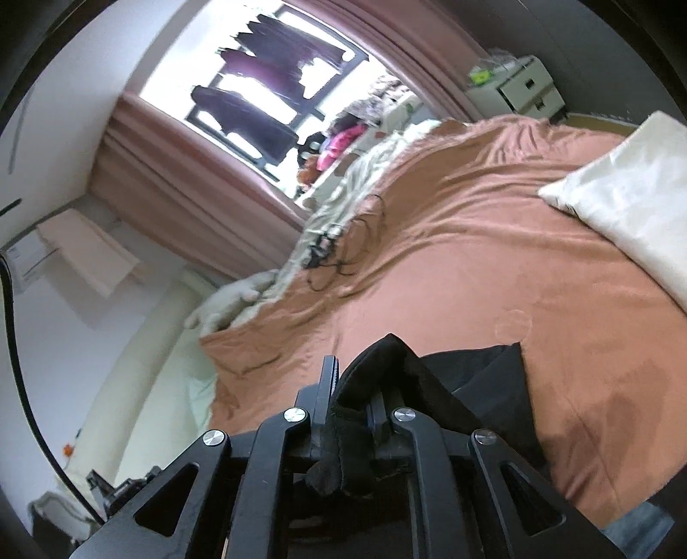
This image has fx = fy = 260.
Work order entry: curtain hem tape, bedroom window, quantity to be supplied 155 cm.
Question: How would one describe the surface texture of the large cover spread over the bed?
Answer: Wrinkled and mostly plain

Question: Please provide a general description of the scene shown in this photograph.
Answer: The photograph shows a tilted view of a bedroom in which a bed occupies much of the frame, with a bright window, long curtains and hanging clothes behind it. A black gripper in the foreground is positioned at a piece of dark fabric, and a soft toy and some dark cables lie towards the far side of the bed.

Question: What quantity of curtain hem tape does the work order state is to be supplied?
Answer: 155 cm

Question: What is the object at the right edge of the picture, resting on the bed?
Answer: It is a white or cream pillow.

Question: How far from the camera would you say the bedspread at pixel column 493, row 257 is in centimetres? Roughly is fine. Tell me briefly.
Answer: Approximately 40cm.

